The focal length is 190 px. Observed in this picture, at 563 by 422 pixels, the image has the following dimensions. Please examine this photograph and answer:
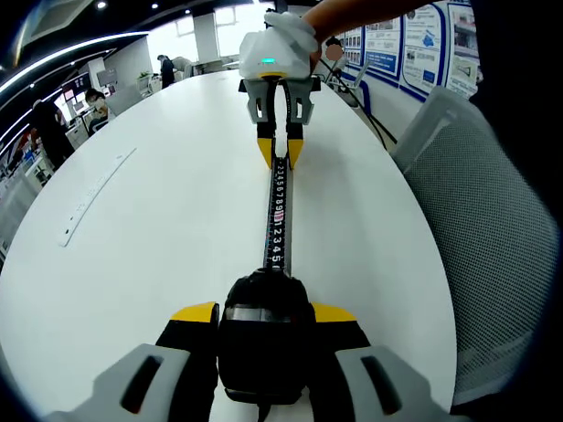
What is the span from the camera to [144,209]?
22.3 centimetres

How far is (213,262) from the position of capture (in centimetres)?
17.6

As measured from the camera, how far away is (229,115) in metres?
0.45

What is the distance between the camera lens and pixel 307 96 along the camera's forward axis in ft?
0.69

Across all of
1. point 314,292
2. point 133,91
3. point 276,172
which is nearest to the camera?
point 314,292

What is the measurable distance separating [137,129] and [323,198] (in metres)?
0.64

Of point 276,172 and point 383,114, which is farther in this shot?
point 383,114

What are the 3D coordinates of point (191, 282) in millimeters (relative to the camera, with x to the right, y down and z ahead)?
(-85, 68, 160)

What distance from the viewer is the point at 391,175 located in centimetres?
27.9

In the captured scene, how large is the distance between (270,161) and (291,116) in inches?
2.77

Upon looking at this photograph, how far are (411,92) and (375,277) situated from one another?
2.41 metres

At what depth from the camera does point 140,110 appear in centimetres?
67.3

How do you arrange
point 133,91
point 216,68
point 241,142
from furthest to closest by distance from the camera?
point 216,68
point 133,91
point 241,142

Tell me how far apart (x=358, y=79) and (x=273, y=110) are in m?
2.23

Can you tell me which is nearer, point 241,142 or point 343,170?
point 343,170

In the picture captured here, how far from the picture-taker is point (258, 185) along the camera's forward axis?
0.830 feet

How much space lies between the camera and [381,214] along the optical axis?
222 millimetres

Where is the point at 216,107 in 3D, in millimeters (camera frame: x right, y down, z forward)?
(-199, -327, 515)

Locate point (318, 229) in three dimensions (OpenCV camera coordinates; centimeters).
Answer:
(4.0, 2.0, 20.5)

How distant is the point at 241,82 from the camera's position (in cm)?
22.4

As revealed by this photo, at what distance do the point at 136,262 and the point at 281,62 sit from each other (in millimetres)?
260

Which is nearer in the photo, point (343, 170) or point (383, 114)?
point (343, 170)

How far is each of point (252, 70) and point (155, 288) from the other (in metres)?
0.24
